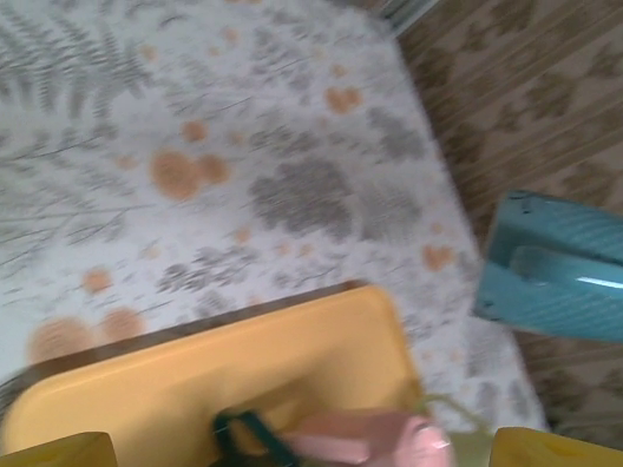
The photo shows the mugs, relative to the yellow tray at (x=208, y=376), on the right.
The vertical direction in the picture that takes the yellow tray at (x=208, y=376) to the blue mug is up.
To place the yellow tray at (x=208, y=376) at the blue mug, the robot would have to move it horizontally to the right in the image.
the on-screen vertical direction for getting the yellow tray at (x=208, y=376) to the mugs is down
the blue mug is the destination; in depth from the camera, the yellow tray at (x=208, y=376) goes closer
